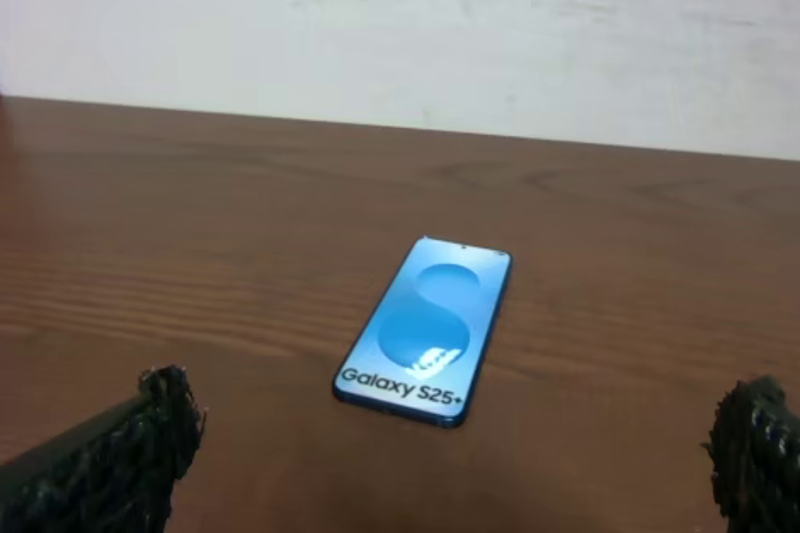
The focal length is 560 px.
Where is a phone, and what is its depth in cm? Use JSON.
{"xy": [409, 370], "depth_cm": 30.6}
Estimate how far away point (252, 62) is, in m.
0.583
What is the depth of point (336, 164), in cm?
52.8
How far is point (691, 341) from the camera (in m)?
0.351
